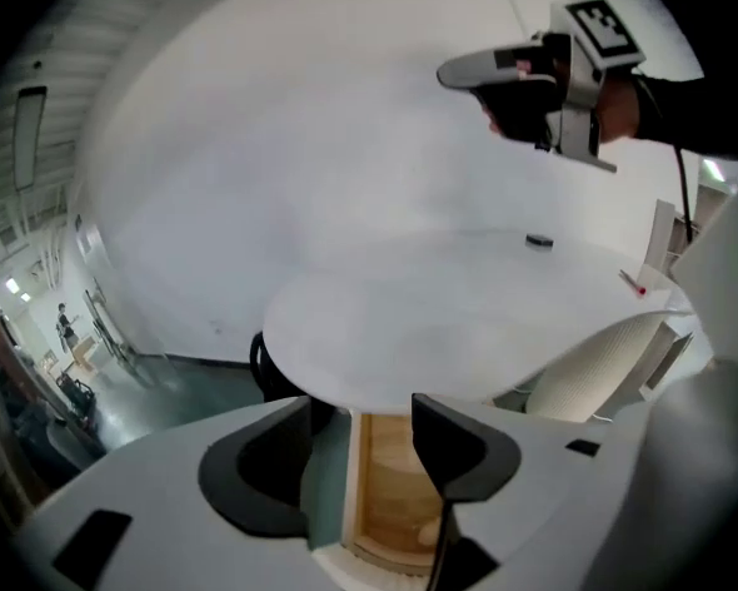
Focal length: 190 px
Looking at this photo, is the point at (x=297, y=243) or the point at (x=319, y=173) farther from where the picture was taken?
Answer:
the point at (x=297, y=243)
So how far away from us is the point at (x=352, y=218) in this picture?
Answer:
~63.6 cm
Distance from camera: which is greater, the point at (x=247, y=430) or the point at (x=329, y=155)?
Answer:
the point at (x=329, y=155)
